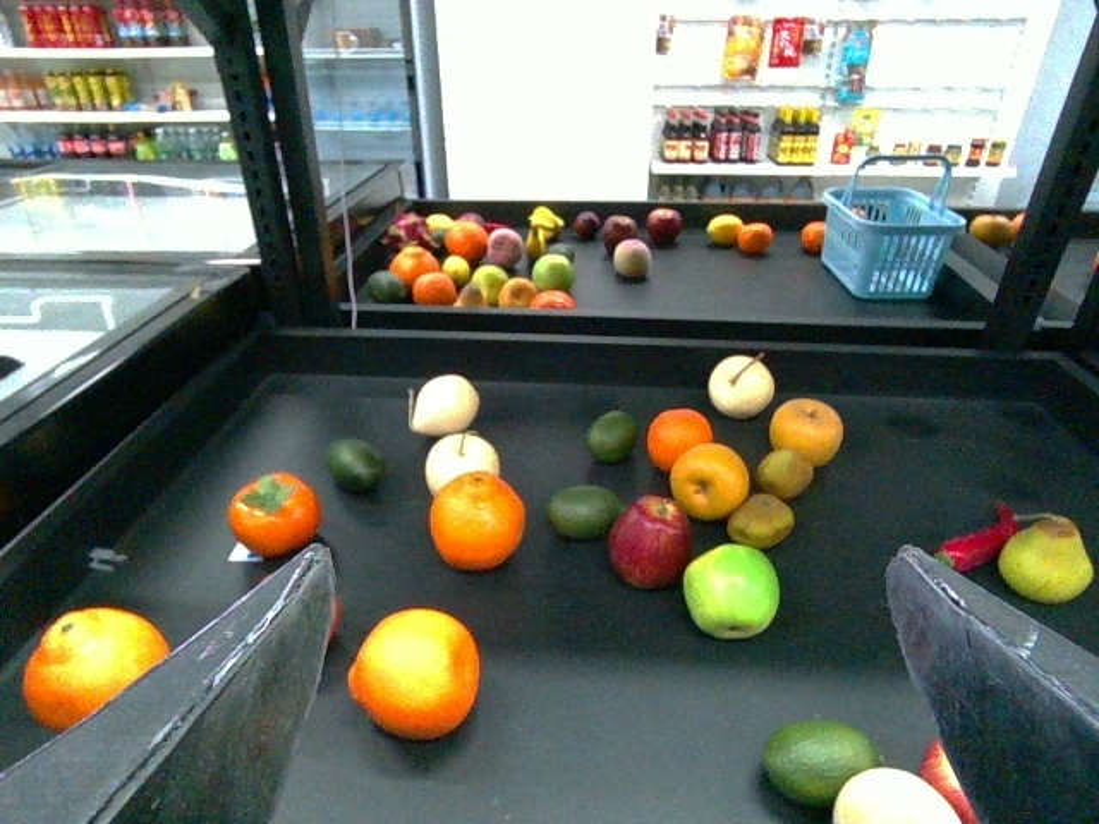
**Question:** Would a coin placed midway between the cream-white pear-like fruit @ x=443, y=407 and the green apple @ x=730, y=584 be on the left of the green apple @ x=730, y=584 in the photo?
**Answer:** yes

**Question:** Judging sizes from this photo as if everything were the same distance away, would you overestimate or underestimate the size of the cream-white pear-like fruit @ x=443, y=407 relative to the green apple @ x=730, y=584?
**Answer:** underestimate

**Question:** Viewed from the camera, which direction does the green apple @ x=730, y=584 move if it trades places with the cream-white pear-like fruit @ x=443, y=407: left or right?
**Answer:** left

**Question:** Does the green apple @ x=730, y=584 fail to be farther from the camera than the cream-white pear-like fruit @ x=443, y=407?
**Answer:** yes

